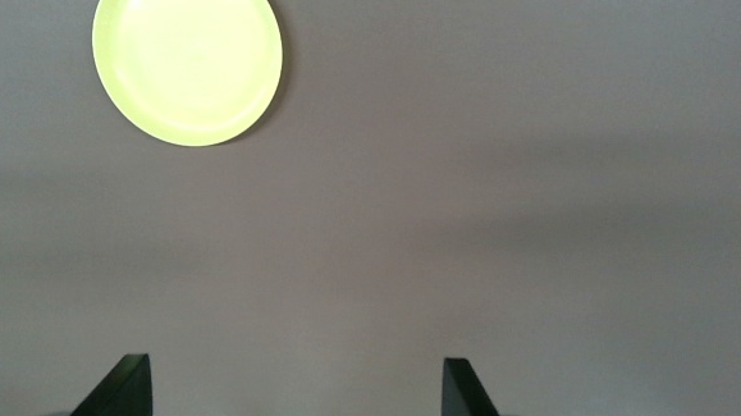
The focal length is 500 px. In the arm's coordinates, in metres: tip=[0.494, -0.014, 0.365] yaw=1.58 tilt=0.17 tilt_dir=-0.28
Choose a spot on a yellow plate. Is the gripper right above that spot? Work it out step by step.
Yellow plate: pixel (187, 48)
Going straight down, the gripper lands at: (337, 149)
Offset right in the picture ≈ -0.149 m
Offset up in the picture ≈ 0.103 m
Picture right, in the arm's axes = (cos(yaw), sin(yaw)) = (cos(1.58), sin(1.58)) = (-0.009, 1.000)
Picture up, in the arm's axes = (-sin(yaw), cos(yaw)) = (-1.000, -0.009)
Move = offset right · picture right + offset up · picture up = -0.149 · (-0.009, 1.000) + 0.103 · (-1.000, -0.009) = (-0.102, -0.150) m
Goal = tip + move = (0.494, -0.014) + (-0.102, -0.150) = (0.392, -0.164) m
Length of the move = √((-0.102)² + (-0.150)²) = 0.181 m
Lined up (within 0.02 m)? 0.181 ≥ 0.02, so no
